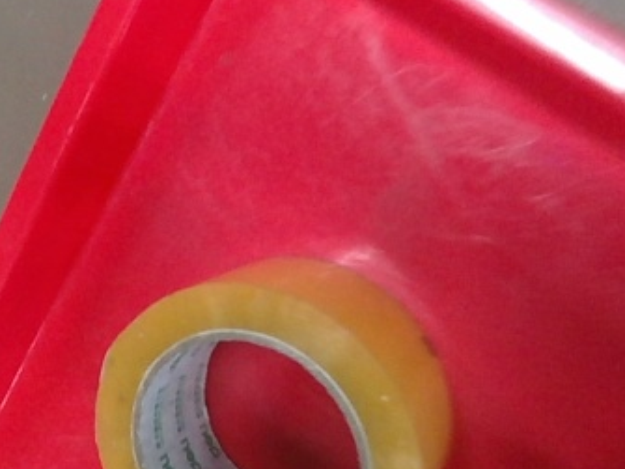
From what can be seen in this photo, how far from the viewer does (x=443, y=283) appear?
0.797 feet

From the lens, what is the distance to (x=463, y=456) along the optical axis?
0.817ft

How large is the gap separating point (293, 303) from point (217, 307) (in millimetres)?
25

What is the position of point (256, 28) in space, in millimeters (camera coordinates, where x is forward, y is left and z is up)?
(251, 20, 71)

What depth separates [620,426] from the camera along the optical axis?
230 millimetres

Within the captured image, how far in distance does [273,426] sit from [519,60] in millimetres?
155

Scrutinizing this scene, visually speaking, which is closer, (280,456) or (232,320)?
(232,320)

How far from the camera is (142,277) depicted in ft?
0.924

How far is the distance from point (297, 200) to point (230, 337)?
59mm

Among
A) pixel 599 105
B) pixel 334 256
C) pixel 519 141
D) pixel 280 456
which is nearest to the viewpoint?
pixel 599 105

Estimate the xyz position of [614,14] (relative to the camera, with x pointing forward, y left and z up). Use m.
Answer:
(0.218, -0.084, 0.062)

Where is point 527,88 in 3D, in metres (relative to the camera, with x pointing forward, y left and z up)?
(0.220, -0.061, 0.042)

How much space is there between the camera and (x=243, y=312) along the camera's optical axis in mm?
216

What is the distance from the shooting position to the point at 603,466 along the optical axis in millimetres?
233

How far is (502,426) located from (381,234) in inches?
2.90

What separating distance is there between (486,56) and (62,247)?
0.172 m

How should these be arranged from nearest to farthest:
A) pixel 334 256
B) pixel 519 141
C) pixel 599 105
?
pixel 599 105
pixel 519 141
pixel 334 256

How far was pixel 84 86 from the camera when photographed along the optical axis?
0.243 m

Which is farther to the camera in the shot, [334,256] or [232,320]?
[334,256]

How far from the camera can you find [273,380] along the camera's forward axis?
27.1 centimetres

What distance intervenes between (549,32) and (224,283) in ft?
0.363

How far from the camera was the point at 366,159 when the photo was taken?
0.804 ft

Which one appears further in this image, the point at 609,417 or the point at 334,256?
the point at 334,256
